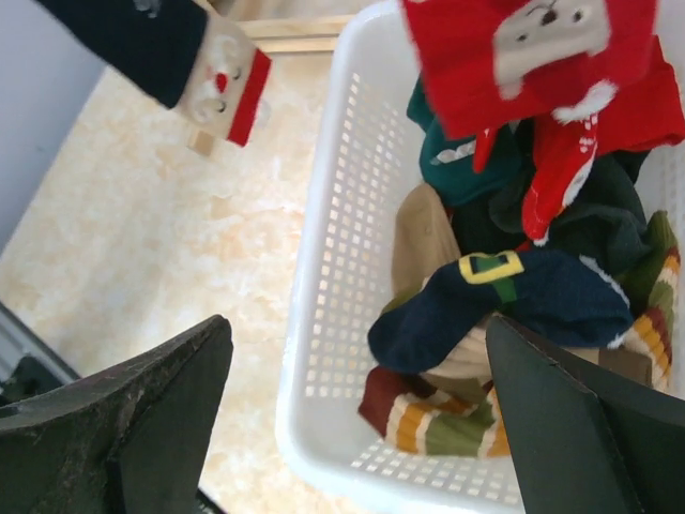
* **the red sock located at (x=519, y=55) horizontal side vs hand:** right
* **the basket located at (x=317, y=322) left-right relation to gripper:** left
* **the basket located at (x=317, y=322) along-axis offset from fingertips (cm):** 9
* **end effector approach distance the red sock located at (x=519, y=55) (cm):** 7
